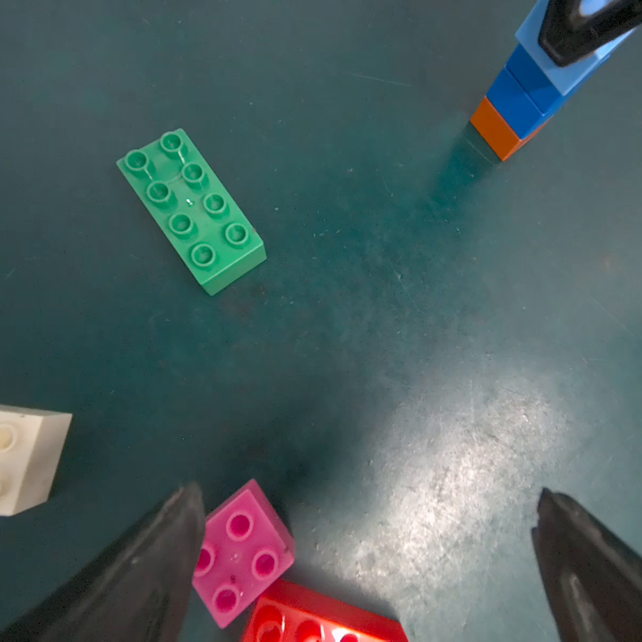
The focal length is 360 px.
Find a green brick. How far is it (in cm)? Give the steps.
Location: (202, 221)
Endpoints: (162, 230), (224, 187)
Size in pixels = √((224 - 162)² + (230 - 187)²) = 75 px
True size ≈ 3.1 cm
Distance = focal length · true size / size in pixels = 360 · 3.1 / 75 = 14.9 cm
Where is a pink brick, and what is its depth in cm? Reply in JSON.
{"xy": [249, 542], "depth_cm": 13.2}
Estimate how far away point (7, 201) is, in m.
0.156
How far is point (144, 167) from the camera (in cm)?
15.3
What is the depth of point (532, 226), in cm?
20.5
